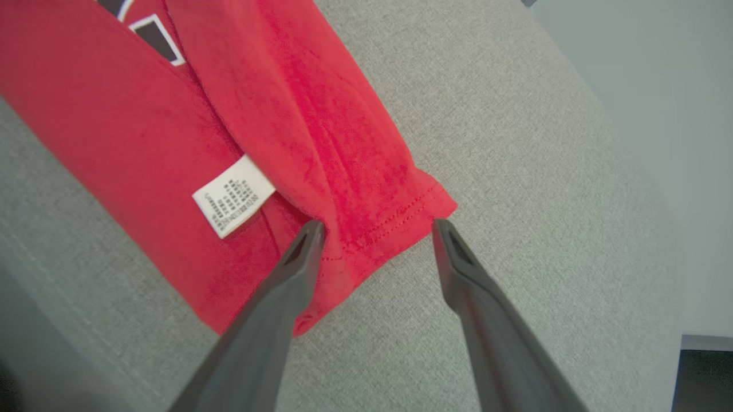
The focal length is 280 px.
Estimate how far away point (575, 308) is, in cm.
20.1
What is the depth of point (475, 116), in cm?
20.5
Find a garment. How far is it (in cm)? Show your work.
Position in the image: (320, 114)
Edges: (107, 209), (326, 20)
Apparent size = √((326 − 107)² + (209 − 20)²) = 289 px
Physical size ≈ 14.3 cm
Distance from the camera = focal length × physical size / apparent size = 280 × 14.3 / 289 = 13.9 cm
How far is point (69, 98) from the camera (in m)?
0.12
